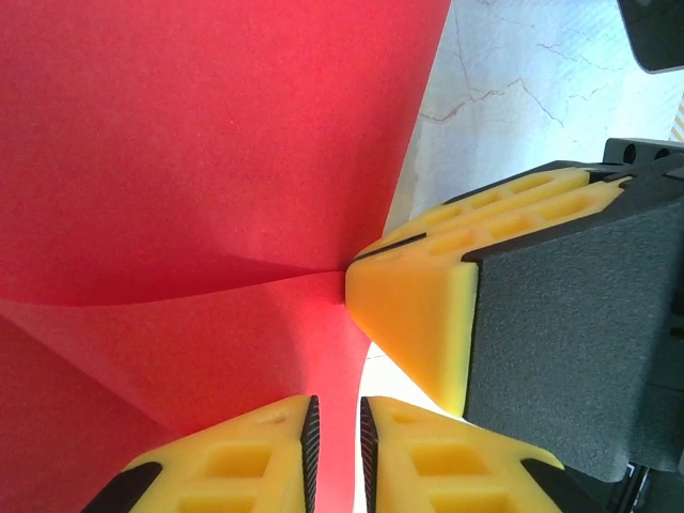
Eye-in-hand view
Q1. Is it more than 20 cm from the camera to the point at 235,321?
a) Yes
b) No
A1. b) No

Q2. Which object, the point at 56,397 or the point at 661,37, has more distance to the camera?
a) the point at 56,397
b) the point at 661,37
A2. b) the point at 661,37

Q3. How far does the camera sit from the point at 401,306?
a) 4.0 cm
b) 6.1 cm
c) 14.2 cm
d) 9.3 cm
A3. d) 9.3 cm

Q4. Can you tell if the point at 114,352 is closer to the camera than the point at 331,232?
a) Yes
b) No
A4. a) Yes

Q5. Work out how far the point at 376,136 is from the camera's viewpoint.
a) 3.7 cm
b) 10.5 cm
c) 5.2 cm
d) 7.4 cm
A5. b) 10.5 cm

